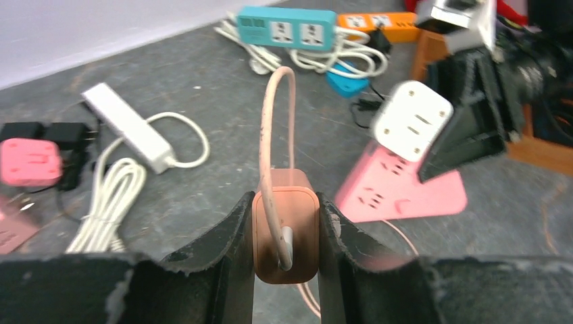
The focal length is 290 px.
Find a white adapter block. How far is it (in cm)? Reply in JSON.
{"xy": [412, 119], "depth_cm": 26.5}
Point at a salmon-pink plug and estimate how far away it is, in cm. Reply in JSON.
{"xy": [284, 229], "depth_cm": 11.7}
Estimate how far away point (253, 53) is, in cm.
48.9
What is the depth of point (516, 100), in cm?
26.2
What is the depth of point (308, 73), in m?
0.520
